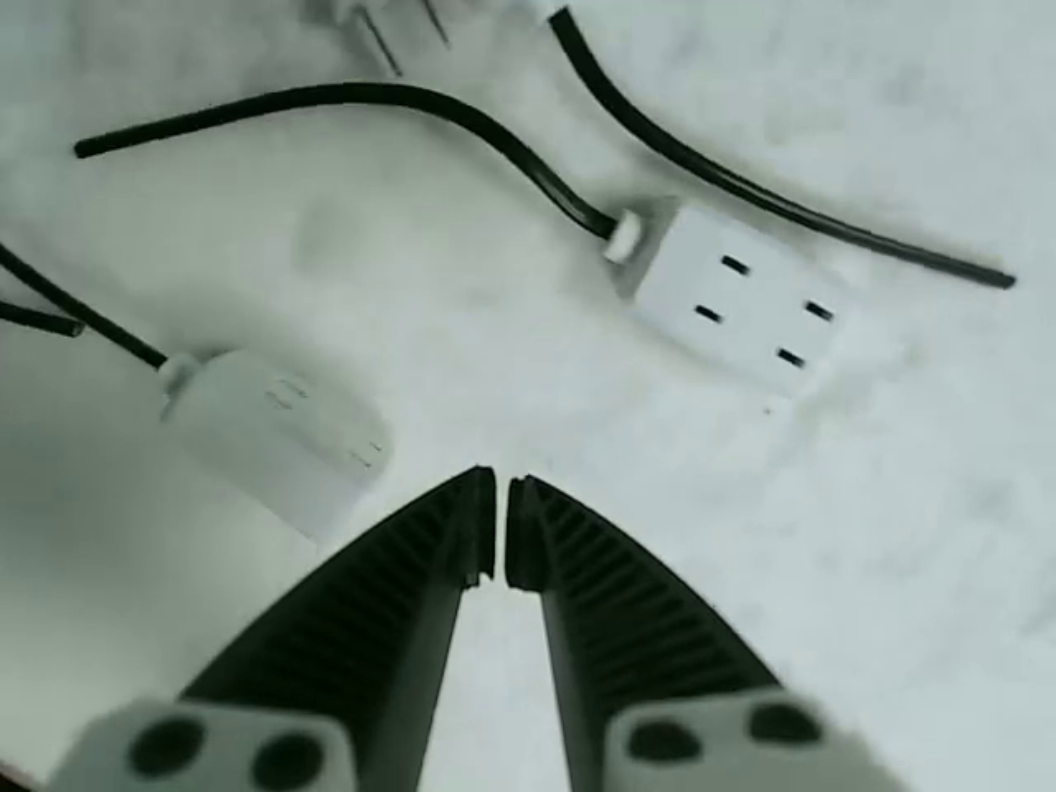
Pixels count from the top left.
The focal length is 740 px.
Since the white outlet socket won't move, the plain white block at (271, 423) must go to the right in the image to meet it.
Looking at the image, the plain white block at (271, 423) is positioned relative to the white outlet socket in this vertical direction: down.
